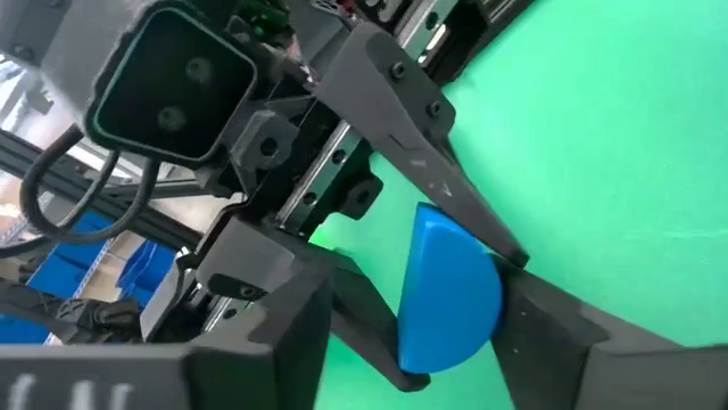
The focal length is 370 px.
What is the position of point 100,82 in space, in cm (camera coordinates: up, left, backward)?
(3.6, 7.7, -10.6)

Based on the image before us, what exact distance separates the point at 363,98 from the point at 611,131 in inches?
9.20

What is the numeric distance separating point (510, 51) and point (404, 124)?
352 millimetres

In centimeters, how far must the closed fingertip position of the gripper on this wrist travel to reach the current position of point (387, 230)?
27.0

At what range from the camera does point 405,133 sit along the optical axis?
108 millimetres

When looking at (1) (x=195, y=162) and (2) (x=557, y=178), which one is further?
(2) (x=557, y=178)

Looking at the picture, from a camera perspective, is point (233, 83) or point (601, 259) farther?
point (601, 259)

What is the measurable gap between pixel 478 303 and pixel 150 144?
113mm

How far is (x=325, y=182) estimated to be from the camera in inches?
5.90

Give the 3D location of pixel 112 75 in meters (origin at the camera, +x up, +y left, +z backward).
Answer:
(0.039, 0.074, -0.107)

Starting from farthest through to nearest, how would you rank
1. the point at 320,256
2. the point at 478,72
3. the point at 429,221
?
the point at 478,72
the point at 320,256
the point at 429,221

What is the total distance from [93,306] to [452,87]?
0.652 m

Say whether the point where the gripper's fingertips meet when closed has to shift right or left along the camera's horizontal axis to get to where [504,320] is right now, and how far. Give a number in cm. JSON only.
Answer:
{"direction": "right", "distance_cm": 2.3}

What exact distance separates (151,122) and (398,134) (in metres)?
0.081

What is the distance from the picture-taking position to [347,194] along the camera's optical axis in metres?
0.161

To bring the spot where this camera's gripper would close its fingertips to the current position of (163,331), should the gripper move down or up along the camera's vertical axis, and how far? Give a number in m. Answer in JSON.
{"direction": "down", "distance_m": 0.036}

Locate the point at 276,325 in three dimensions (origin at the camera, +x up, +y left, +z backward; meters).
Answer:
(-0.021, 0.016, -0.065)

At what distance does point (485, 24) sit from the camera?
0.155m

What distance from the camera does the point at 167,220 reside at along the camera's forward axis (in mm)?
520

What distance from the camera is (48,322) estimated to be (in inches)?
22.40

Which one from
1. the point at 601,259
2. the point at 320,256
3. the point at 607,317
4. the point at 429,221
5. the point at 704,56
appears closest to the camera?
the point at 607,317

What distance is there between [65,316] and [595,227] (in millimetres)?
730

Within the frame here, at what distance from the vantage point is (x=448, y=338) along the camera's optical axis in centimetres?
9.4

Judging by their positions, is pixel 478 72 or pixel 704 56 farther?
pixel 478 72

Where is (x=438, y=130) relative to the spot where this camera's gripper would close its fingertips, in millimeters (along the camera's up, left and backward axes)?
(49, -18, -34)

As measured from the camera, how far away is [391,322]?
0.361 feet

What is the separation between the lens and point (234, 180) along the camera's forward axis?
5.74 inches
